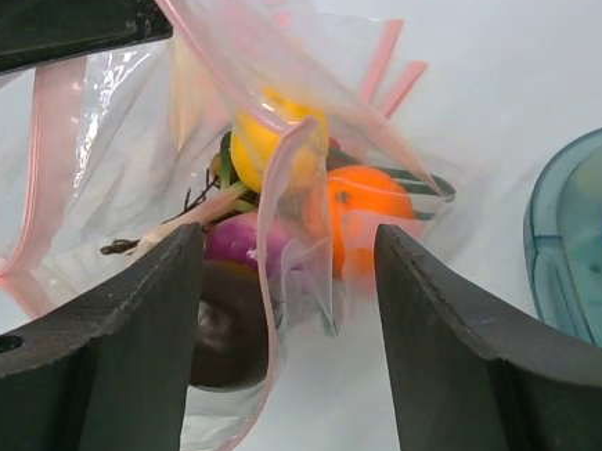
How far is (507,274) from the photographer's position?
421mm

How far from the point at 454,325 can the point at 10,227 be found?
51.4cm

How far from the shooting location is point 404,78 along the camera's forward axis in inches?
21.15

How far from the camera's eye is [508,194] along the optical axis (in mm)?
459

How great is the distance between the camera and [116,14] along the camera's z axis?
16.1 cm

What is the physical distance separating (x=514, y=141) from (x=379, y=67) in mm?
156

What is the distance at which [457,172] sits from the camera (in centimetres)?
47.7

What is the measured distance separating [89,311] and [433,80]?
1.661ft

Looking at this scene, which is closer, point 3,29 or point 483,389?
point 483,389

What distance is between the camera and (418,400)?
0.350 ft

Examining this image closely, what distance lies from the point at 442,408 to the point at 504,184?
409mm

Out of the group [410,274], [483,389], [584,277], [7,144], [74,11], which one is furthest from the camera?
[7,144]

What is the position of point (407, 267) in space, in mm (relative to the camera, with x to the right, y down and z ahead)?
(23, 8, 114)

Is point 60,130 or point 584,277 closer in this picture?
point 60,130

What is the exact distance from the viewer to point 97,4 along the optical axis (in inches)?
6.21

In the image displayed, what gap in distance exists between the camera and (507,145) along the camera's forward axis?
48.5cm

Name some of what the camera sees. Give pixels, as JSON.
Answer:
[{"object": "dark round fruit", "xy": [224, 327]}, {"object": "zipper", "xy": [270, 363]}]

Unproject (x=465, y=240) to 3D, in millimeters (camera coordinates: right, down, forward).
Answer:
(137, 9, 441)
